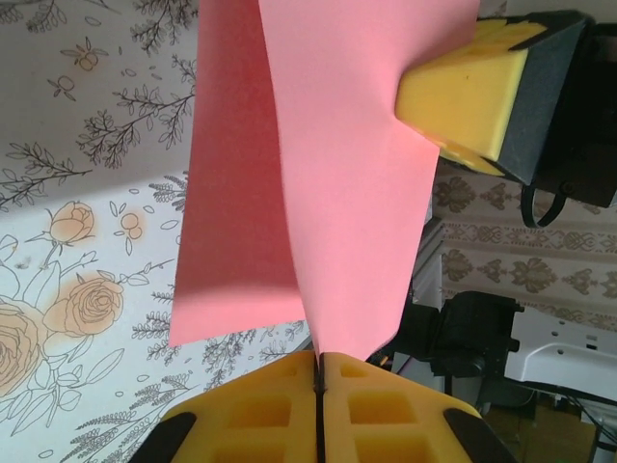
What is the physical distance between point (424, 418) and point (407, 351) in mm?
401

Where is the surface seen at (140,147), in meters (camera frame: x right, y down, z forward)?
(-0.084, -0.042, 0.184)

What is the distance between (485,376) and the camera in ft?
1.254

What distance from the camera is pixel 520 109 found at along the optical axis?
0.405 ft

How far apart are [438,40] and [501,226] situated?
2.014 ft

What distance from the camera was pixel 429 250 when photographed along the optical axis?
0.651 m

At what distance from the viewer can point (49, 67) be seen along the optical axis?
0.148 m

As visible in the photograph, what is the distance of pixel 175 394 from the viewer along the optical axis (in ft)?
0.707

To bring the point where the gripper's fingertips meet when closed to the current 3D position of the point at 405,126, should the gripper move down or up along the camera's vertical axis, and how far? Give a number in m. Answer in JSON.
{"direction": "up", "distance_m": 0.069}

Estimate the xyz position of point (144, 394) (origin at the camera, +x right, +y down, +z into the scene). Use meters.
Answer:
(-0.089, 0.086, 0.197)

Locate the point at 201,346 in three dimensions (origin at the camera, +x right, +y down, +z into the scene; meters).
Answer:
(-0.067, 0.070, 0.229)

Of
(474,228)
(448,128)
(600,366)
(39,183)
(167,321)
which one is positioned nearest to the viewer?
(448,128)

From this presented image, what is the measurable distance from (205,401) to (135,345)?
145mm

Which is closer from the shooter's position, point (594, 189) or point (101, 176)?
point (594, 189)

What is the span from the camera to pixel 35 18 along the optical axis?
5.61 inches

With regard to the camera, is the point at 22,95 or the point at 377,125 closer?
the point at 377,125

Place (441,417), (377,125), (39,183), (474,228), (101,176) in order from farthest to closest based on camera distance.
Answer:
(474,228) → (101,176) → (39,183) → (377,125) → (441,417)

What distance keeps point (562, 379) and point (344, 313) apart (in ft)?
1.172

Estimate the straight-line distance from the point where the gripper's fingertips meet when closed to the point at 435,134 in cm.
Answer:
8.5

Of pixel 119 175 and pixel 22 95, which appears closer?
pixel 22 95

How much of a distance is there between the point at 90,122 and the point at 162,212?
5.5cm

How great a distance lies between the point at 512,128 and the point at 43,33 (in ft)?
0.586

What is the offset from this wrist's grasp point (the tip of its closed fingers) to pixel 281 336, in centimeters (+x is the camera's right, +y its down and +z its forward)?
(-2.6, 4.8, 20.5)

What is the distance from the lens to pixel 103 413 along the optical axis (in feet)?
0.588

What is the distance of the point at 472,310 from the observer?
0.403 m

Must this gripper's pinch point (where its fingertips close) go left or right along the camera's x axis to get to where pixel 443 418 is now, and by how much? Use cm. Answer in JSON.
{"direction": "right", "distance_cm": 2.0}

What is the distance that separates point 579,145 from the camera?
0.151 m
